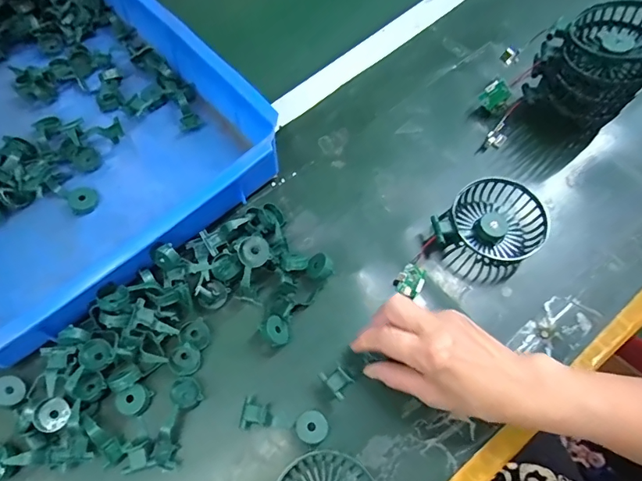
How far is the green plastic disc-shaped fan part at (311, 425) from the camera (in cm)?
38.7
